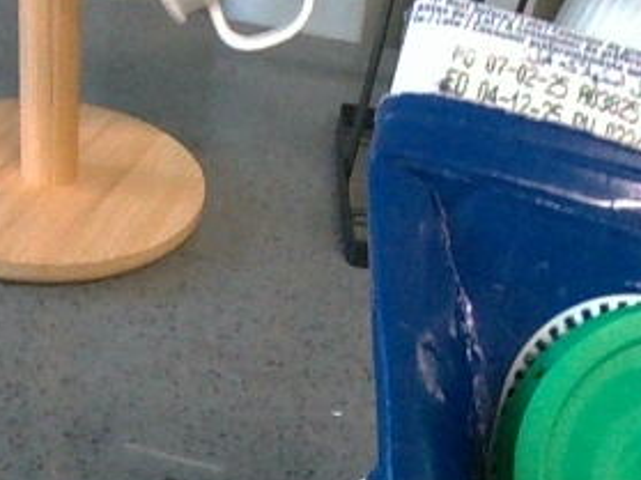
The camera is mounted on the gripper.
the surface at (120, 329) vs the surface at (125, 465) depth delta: 54 millimetres
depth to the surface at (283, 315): 374 millimetres
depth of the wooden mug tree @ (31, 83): 372 millimetres
